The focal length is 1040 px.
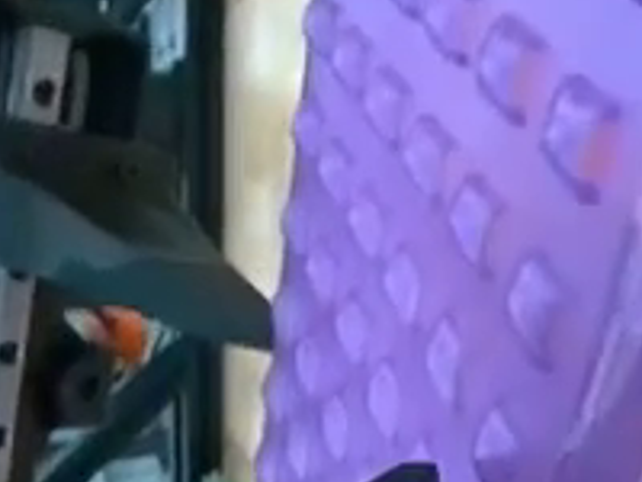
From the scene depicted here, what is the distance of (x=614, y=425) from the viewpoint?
3.78 inches

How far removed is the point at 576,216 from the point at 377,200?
0.05 meters

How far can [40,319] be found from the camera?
0.26 metres

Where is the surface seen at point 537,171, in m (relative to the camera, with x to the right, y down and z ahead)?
(0.024, -0.008, 0.114)

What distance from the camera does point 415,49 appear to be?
0.15 meters

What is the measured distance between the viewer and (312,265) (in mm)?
172

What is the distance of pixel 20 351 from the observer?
0.837 feet

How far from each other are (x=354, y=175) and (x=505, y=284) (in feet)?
0.16

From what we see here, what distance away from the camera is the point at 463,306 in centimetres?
12.6

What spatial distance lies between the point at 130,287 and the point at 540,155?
10.9 cm

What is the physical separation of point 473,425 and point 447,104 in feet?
0.14

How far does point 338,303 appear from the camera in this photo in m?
0.16

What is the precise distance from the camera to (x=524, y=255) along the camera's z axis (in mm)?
114

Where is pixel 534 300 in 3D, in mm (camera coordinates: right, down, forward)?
(23, 6, 111)

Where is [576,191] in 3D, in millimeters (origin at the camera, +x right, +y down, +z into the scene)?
(27, -5, 107)

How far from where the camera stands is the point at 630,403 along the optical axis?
94 millimetres
